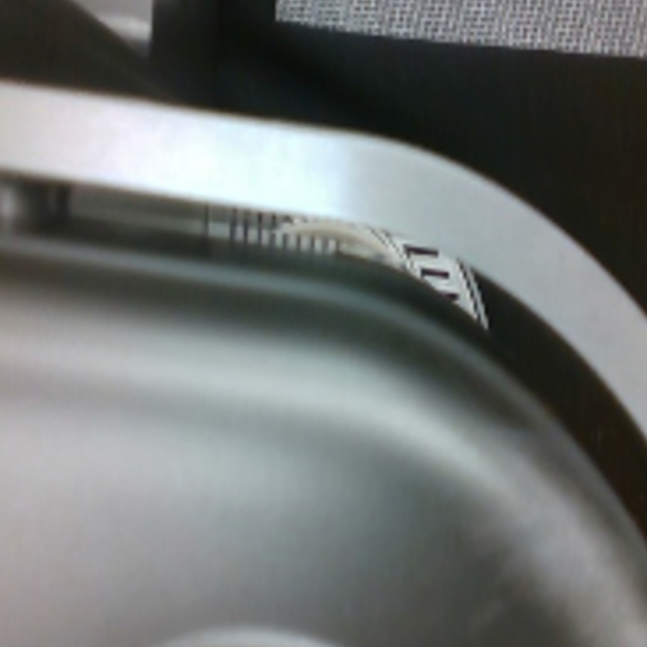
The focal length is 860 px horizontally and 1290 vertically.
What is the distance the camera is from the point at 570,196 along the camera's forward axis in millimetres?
386

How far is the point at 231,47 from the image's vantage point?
383mm

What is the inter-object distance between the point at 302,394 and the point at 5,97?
4.5 centimetres

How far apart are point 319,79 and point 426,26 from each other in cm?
5.0

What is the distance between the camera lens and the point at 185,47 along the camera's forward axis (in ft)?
1.01

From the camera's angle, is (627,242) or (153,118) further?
(627,242)

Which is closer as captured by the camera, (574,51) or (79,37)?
(79,37)

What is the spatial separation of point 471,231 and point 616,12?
1.035 ft

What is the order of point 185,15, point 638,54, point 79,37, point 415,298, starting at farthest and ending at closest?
point 638,54 > point 185,15 > point 79,37 > point 415,298

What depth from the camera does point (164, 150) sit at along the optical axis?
0.336ft

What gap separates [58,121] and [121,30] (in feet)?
0.52

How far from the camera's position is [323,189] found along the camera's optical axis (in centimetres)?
10.1

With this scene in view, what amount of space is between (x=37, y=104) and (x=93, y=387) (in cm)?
2.8

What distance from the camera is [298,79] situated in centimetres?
38.5

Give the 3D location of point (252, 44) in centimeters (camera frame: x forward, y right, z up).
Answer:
(38.4, -3.1, 8.2)

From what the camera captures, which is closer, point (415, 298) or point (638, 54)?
point (415, 298)

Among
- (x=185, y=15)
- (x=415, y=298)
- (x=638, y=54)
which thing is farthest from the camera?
(x=638, y=54)

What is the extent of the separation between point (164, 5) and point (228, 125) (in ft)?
0.59

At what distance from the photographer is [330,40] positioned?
38.5 centimetres

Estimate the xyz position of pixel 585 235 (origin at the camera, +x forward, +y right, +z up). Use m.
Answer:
(0.387, 0.116, 0.026)

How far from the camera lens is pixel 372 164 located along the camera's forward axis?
3.95 inches

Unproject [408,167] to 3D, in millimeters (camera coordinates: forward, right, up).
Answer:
(100, 10, 12)

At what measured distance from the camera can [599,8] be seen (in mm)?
383
